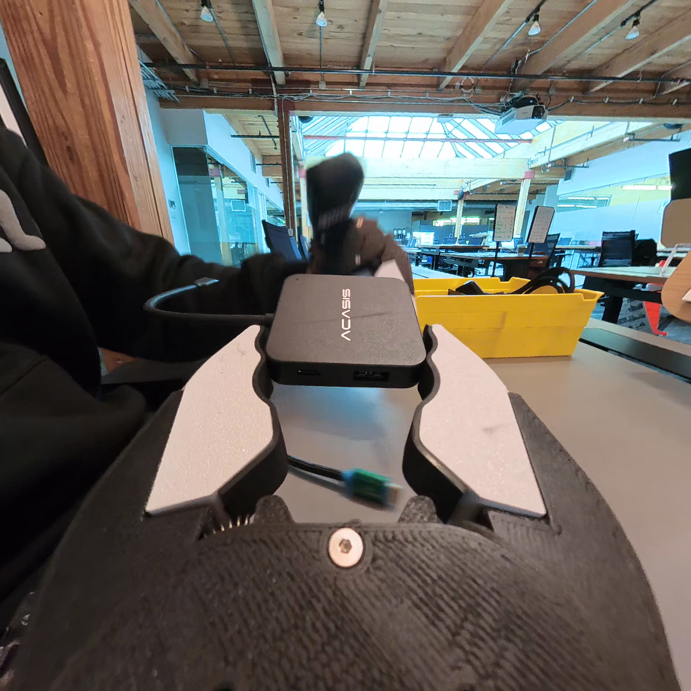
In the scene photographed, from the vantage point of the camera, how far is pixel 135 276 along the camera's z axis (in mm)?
370

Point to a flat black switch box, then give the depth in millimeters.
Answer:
(344, 329), 115 millimeters

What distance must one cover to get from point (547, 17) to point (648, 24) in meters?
1.324

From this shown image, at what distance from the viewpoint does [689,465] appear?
0.783 ft

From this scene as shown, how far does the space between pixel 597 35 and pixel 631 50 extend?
0.692 meters

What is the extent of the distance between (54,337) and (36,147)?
0.558 metres

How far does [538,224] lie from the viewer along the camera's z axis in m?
2.749

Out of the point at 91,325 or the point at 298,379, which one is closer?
the point at 298,379

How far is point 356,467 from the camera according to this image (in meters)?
0.236

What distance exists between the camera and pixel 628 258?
3559 mm

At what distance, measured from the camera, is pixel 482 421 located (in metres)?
0.079

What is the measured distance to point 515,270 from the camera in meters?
3.338

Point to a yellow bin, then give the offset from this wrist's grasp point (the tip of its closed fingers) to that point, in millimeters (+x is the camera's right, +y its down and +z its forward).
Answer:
[501, 317], offset (229, -32, 281)

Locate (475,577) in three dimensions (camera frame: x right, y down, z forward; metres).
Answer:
(0.021, 0.037, 0.047)

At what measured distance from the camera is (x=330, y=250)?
0.277m

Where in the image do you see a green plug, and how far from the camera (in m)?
[368, 486], 0.207 m

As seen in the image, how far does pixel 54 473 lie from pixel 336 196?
305mm

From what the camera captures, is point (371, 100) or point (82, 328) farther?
point (371, 100)

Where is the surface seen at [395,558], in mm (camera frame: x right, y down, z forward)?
(8, 36, 49)

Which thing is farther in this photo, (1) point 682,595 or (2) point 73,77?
(2) point 73,77
